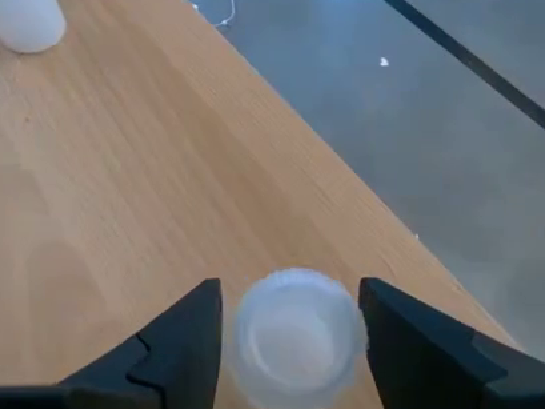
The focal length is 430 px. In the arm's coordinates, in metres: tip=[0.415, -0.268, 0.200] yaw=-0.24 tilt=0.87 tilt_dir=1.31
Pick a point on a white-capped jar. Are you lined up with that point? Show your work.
White-capped jar: at (288, 340)
Where the gripper would land if lowered vertically: (298, 294)
Gap right in the picture ≈ -0.003 m
Gap up in the picture ≈ -0.013 m
Picture right, in the arm's axes = (cos(yaw), sin(yaw)) = (cos(-0.24), sin(-0.24)) = (0.971, -0.238)
Picture up, in the arm's axes = (-sin(yaw), cos(yaw)) = (0.238, 0.971)
Move = gap right · picture right + gap up · picture up = -0.003 · (0.971, -0.238) + (-0.013) · (0.238, 0.971) = (-0.006, -0.012) m
Goal = tip + move = (0.415, -0.268) + (-0.006, -0.012) = (0.409, -0.280) m
Distance to move = √((-0.006)² + (-0.012)²) = 0.013 m
Lined up (within 0.02 m)? 0.013 < 0.02, so yes
